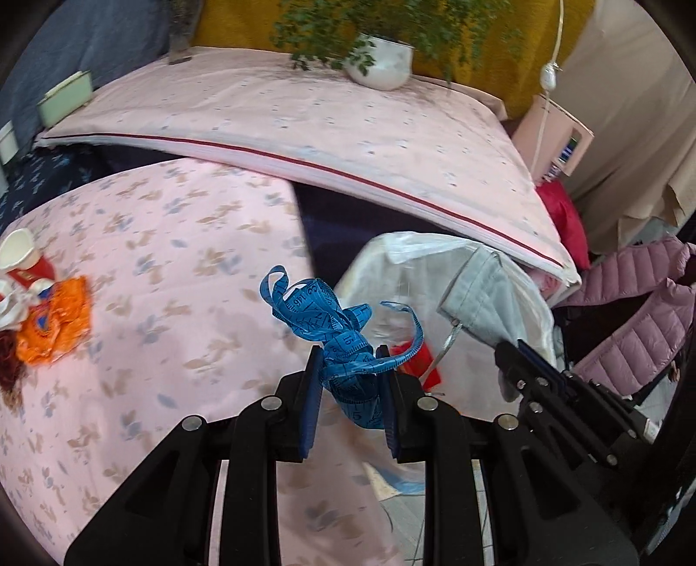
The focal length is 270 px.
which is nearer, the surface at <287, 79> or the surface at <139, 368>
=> the surface at <139, 368>
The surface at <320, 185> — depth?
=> around 12.4 inches
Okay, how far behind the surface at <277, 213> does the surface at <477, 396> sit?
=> around 1.7 inches
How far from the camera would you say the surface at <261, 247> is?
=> around 9.9 inches
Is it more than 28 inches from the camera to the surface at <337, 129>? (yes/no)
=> no
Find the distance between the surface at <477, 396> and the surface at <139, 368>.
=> around 15.8 inches
